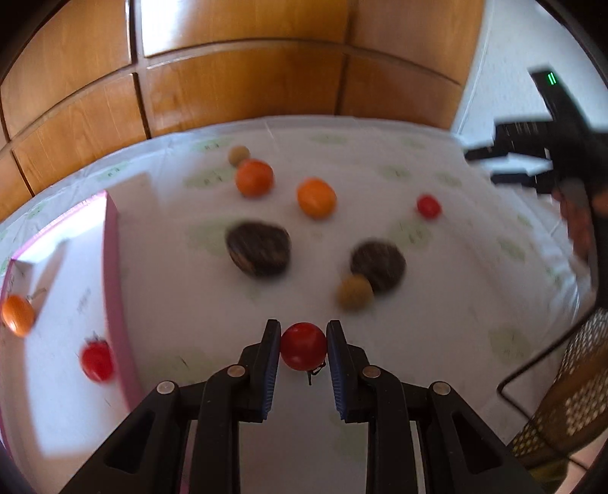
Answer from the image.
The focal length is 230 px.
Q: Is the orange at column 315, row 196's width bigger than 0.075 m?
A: no
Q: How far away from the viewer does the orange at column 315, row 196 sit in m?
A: 0.197 m
